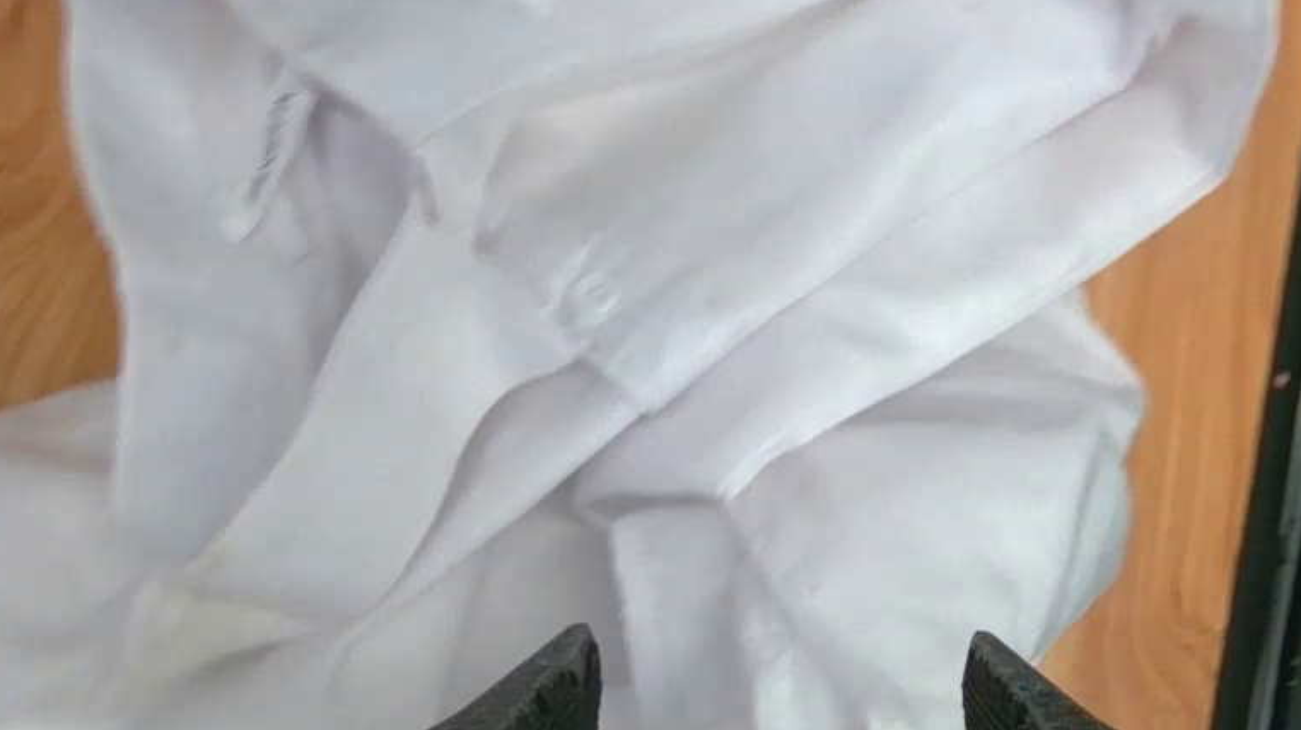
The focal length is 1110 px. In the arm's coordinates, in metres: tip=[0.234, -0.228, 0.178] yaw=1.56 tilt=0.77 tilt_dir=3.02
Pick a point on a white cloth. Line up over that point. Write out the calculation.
White cloth: pixel (615, 200)
Where the gripper would land: (735, 563)
Offset right in the image ≈ -0.028 m
Offset up in the image ≈ 0.086 m
Image right, in the arm's axes = (cos(yaw), sin(yaw)) = (cos(1.56), sin(1.56)) = (0.011, 1.000)
Image up, in the arm's axes = (-sin(yaw), cos(yaw)) = (-1.000, 0.011)
Move = offset right · image right + offset up · image up = -0.028 · (0.011, 1.000) + 0.086 · (-1.000, 0.011) = (-0.086, -0.027) m
New position = tip + move = (0.234, -0.228) + (-0.086, -0.027) = (0.148, -0.255) m
Distance to move = √((-0.086)² + (-0.027)²) = 0.090 m
Lined up to begin with (within 0.02 m)? 0.090 ≥ 0.02, so no
